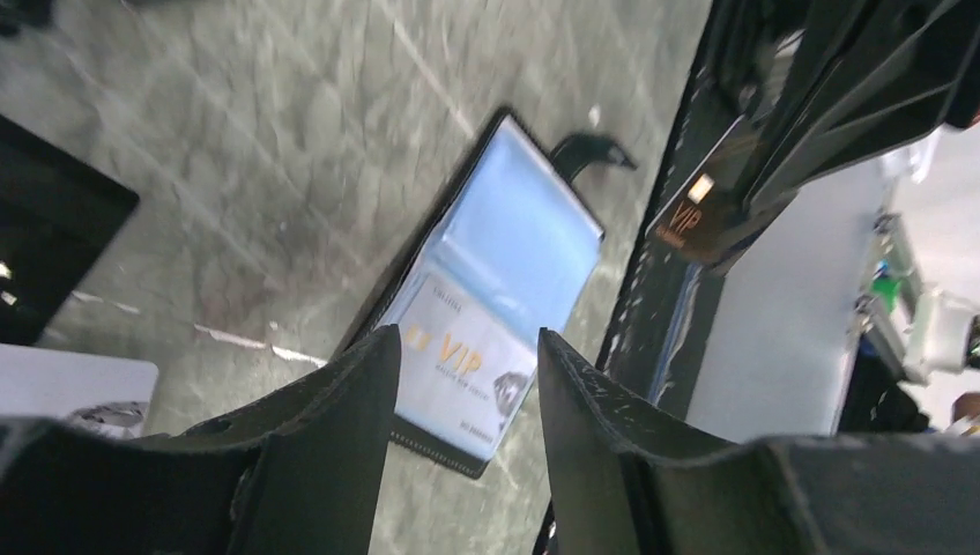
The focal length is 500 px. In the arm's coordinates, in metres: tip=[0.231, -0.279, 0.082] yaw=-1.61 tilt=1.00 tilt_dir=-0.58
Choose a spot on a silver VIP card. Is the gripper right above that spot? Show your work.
Silver VIP card: pixel (467, 363)
Spot straight below the gripper: (363, 311)
Error right in the image ≈ 0.049 m
Error up in the image ≈ -0.028 m
Image right, in the arm's axes = (cos(yaw), sin(yaw)) = (cos(-1.61), sin(-1.61)) = (-0.039, -0.999)
Image up, in the arm's axes = (-sin(yaw), cos(yaw)) = (0.999, -0.039)
Move = error right × image right + error up × image up = 0.049 × (-0.039, -0.999) + (-0.028) × (0.999, -0.039) = (-0.030, -0.048) m
Target = tip + move = (0.231, -0.279) + (-0.030, -0.048) = (0.201, -0.327) m
Length of the move = √((-0.030)² + (-0.048)²) = 0.057 m
Lined up (within 0.02 m)? 0.057 ≥ 0.02, so no
